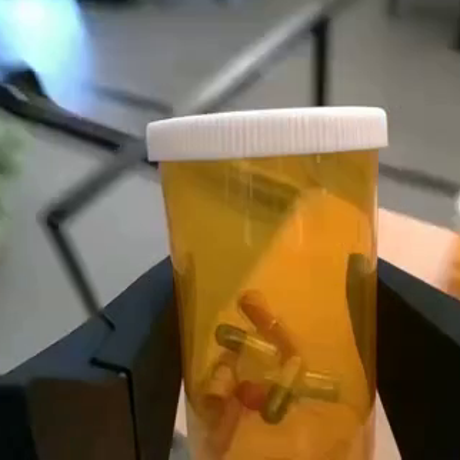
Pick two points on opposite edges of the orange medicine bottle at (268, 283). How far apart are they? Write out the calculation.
True size ≈ 3.7 cm
Edge pixels: (175, 283), (376, 283)
Size in the image = 376 - 175 = 201 px
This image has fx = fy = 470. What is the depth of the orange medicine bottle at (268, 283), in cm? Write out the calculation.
Depth = focal length * true size / size in the image = 470 * 3.7 / 201 = 8.7 cm
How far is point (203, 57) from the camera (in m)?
2.533
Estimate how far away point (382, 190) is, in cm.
164.9
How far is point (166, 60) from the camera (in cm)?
254.0
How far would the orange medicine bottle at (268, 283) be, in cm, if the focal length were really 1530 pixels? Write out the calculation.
Depth = focal length * true size / size in the image = 1530 * 3.7 / 201 = 28.2 cm
